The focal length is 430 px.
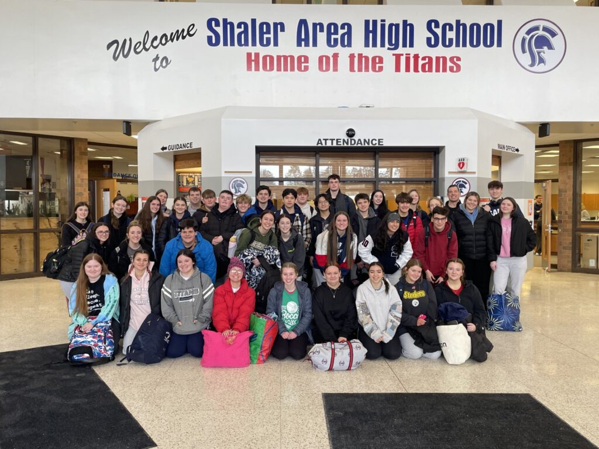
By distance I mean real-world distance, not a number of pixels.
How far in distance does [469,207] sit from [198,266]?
135 inches

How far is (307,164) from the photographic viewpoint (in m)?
7.41

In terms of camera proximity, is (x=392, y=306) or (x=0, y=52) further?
(x=0, y=52)

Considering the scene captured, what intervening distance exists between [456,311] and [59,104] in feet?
23.5

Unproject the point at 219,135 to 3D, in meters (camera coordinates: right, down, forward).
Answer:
(-1.32, -1.45, 7.03)

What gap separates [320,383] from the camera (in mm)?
3699

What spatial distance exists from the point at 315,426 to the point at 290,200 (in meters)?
2.84

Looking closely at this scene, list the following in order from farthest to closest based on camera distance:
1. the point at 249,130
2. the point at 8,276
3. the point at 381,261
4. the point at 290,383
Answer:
the point at 8,276 > the point at 249,130 > the point at 381,261 > the point at 290,383

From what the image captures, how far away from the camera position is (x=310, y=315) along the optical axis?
4.34 m

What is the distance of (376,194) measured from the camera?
568 cm

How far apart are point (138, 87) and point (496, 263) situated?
6451 millimetres

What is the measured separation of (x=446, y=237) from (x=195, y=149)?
4.46 meters

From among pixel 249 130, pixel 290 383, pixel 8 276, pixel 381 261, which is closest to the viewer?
pixel 290 383

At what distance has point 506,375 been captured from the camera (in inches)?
154

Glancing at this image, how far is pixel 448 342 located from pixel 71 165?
922cm

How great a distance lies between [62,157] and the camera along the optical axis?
32.4 ft

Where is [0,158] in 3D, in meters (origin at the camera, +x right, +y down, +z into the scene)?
(-6.18, -1.37, 8.88)

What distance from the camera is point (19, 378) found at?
3824mm

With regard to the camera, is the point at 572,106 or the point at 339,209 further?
the point at 572,106

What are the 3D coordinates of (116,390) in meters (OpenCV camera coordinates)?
(-1.52, 1.38, 3.56)

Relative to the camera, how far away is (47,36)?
732 cm

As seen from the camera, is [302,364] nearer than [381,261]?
Yes

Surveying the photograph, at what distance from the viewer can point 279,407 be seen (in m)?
3.24
